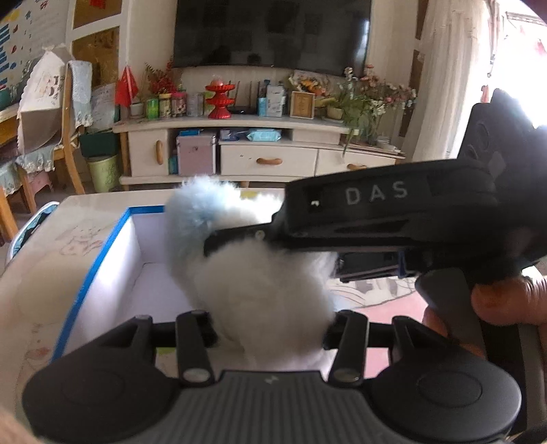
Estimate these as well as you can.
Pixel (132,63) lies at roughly 114.3 cm from the camera.
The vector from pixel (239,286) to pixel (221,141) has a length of 133.1 cm.
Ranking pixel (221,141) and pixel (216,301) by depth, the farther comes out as pixel (221,141).
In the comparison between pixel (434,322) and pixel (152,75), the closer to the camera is pixel (434,322).
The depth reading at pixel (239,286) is 10.4 cm.
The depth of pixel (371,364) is 23.5 cm.
